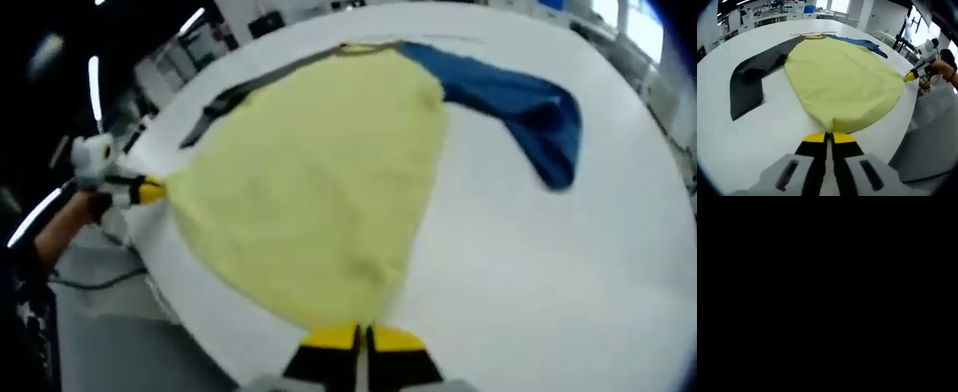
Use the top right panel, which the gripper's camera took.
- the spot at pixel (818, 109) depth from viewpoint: 16.2 cm
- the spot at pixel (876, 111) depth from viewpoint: 17.5 cm
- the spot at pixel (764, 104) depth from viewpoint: 15.0 cm
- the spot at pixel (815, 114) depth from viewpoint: 15.5 cm
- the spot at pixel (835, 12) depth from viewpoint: 192.8 cm
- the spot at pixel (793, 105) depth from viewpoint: 16.2 cm
